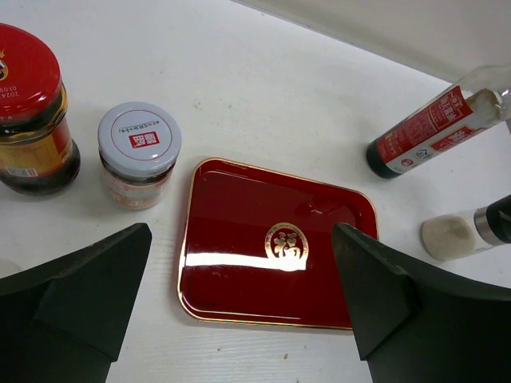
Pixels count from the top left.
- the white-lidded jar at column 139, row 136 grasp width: 5.6 centimetres
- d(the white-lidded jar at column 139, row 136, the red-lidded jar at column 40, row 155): 7.1 centimetres
